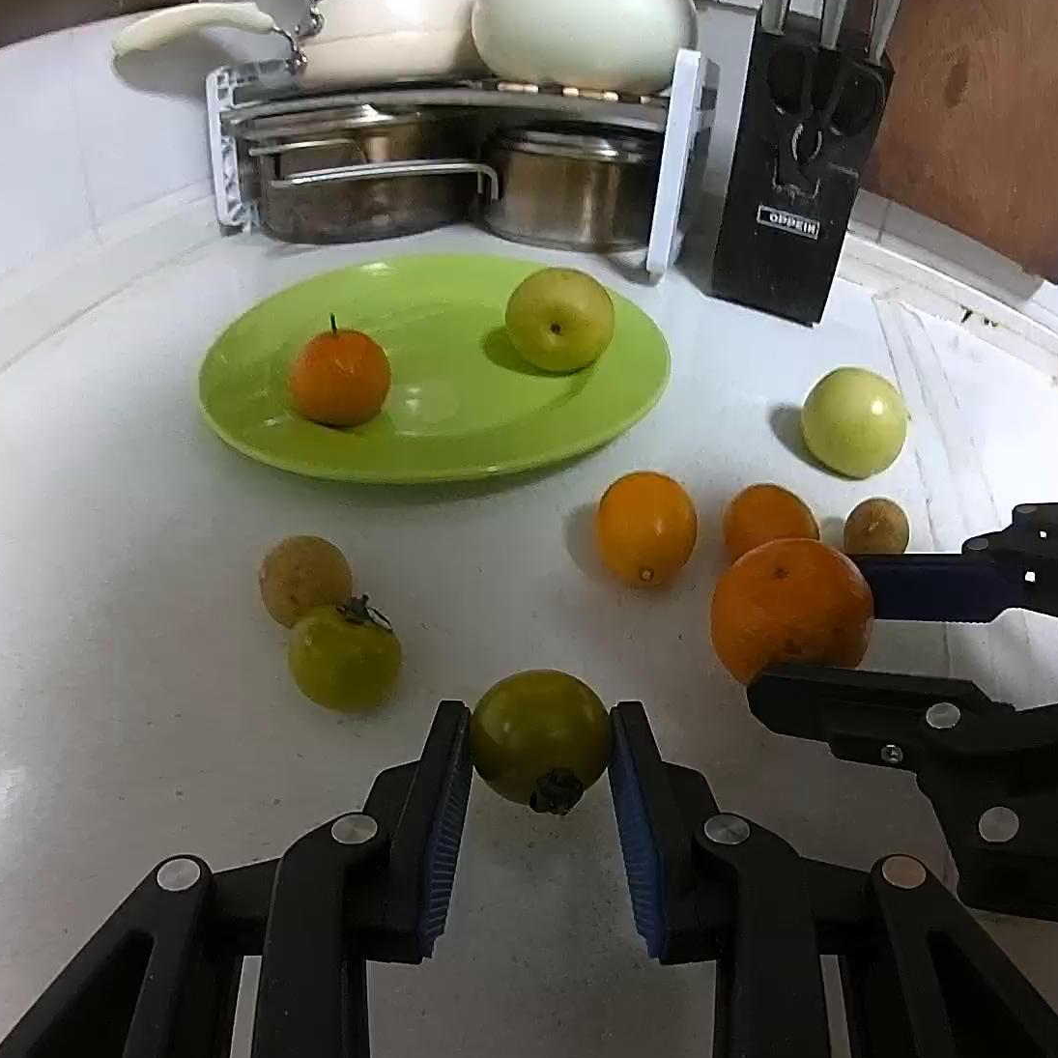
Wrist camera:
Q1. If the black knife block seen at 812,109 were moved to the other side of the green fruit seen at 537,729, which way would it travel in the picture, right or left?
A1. Left.

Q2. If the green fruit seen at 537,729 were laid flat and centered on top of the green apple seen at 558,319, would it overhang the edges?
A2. No.

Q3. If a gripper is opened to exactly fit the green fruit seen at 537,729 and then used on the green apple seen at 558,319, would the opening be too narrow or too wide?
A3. Too narrow.

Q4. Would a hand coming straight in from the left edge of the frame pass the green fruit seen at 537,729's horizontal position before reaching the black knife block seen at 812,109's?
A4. Yes.

